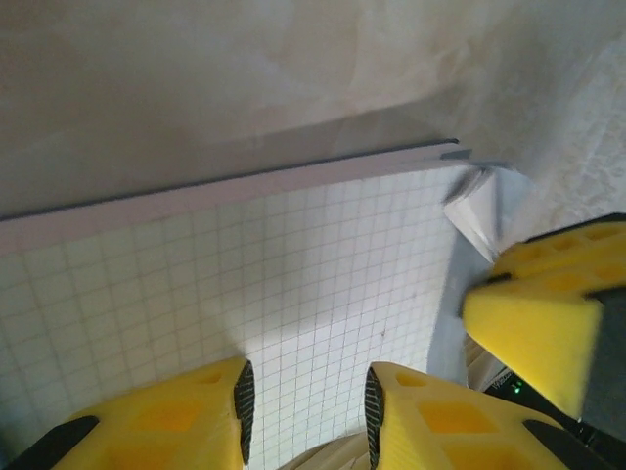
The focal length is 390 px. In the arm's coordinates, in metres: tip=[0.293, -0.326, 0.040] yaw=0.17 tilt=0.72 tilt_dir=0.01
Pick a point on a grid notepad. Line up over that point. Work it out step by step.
Grid notepad: at (293, 274)
Where the gripper would land: (260, 331)
Error right in the picture ≈ 0.012 m
Error up in the picture ≈ 0.013 m
Picture right, in the arm's axes = (cos(yaw), sin(yaw)) = (cos(0.17), sin(0.17)) = (0.986, 0.169)
Picture up, in the arm's axes = (-sin(yaw), cos(yaw)) = (-0.169, 0.986)
Move = error right × picture right + error up × picture up = 0.012 × (0.986, 0.169) + 0.013 × (-0.169, 0.986) = (0.010, 0.015) m
Goal = tip + move = (0.293, -0.326) + (0.010, 0.015) = (0.303, -0.311) m
Length of the move = √(0.010² + 0.015²) = 0.018 m
Lined up already (within 0.02 m)? 0.018 < 0.02, so yes
